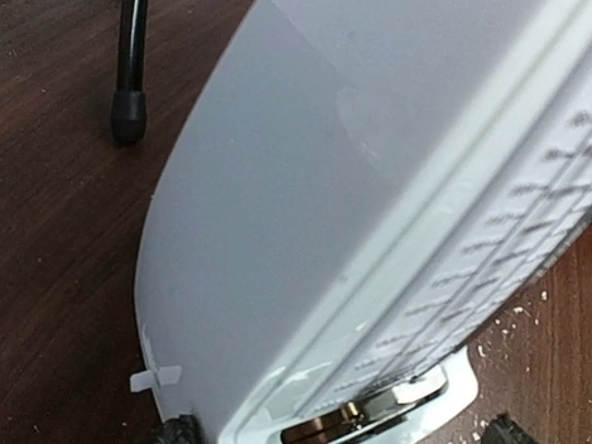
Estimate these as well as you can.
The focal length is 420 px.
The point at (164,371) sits 11.3 cm from the camera.
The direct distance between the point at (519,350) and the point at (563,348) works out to 4.2 cm.
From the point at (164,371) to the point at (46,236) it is 9.4 cm.
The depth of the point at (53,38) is 23.2 cm.
